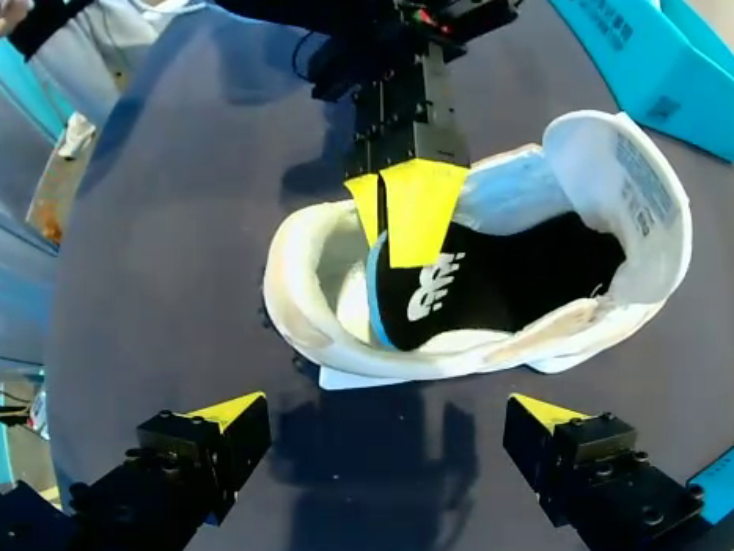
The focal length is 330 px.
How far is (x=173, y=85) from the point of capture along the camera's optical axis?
0.979ft

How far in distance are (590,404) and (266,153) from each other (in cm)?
32.8

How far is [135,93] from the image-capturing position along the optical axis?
30.2cm

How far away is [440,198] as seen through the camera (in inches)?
4.25

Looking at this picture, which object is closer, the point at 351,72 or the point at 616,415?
the point at 351,72

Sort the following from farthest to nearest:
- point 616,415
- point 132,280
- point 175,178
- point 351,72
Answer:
point 175,178 > point 132,280 > point 616,415 > point 351,72

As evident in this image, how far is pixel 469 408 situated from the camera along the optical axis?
0.198 metres

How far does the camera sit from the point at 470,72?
0.933ft

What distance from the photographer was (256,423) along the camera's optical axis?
9.6cm

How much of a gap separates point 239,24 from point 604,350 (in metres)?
0.556

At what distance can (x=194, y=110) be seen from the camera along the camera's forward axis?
0.281 meters

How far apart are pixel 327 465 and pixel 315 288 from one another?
0.145 m

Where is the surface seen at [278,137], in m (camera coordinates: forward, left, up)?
(0.263, 0.078, 0.120)

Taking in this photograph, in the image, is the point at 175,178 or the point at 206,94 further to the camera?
the point at 206,94

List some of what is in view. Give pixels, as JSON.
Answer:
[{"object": "white fabric shoe", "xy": [602, 193]}, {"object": "black foam insole", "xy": [453, 294]}]

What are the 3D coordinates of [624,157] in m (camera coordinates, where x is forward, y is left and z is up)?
(0.078, -0.082, 0.039)

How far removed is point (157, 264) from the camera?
23.4cm

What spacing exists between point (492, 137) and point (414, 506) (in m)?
0.298
